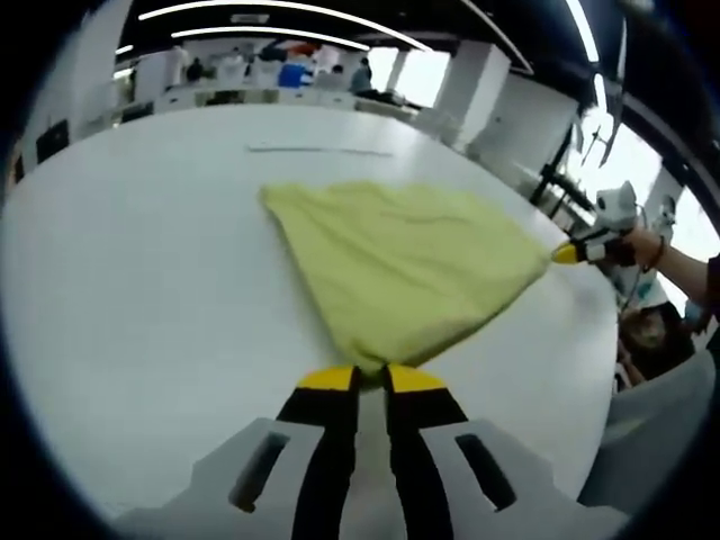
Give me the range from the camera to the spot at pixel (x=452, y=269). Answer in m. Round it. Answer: 0.21 meters.
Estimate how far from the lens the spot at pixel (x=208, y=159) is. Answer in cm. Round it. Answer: 26 centimeters.
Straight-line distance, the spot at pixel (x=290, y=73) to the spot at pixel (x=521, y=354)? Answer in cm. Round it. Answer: 251 centimeters.
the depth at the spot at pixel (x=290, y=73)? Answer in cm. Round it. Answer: 161 centimeters.
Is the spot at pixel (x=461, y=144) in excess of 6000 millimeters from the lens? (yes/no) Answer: No.
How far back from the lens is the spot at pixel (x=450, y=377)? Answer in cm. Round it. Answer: 13 centimeters.
